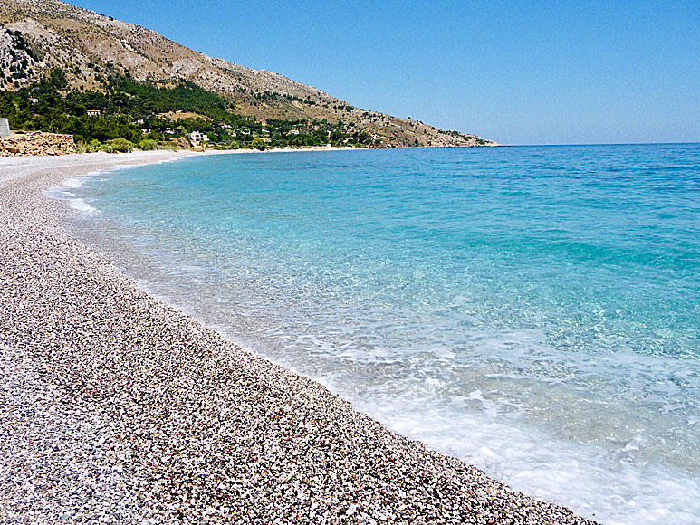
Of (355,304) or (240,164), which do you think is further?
(240,164)

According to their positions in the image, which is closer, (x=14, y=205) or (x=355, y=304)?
(x=355, y=304)

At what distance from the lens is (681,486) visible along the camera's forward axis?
3.81m

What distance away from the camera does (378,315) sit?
7596 mm

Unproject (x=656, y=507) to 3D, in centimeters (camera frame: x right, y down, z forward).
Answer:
(232, 186, 358)

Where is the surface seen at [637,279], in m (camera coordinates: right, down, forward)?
(6.08, 0.36, 10.01)

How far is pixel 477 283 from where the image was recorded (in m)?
9.55

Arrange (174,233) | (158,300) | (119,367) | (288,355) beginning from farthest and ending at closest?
(174,233), (158,300), (288,355), (119,367)

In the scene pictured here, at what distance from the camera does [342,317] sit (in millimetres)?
7499

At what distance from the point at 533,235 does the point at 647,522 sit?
12498 millimetres

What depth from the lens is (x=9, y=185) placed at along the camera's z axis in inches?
896

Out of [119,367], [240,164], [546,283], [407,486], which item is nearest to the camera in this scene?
[407,486]

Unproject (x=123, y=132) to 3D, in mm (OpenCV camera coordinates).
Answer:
(-36579, -20987, 74771)

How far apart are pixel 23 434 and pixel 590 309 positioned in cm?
801

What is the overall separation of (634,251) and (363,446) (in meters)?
11.8

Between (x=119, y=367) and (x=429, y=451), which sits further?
(x=119, y=367)

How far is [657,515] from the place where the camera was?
3.51 metres

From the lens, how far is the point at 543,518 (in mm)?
3311

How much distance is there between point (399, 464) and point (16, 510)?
2624 millimetres

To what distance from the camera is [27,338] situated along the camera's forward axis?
558cm

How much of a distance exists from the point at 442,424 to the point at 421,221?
1373 cm

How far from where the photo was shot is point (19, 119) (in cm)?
5934

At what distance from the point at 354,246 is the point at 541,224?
8.21 m
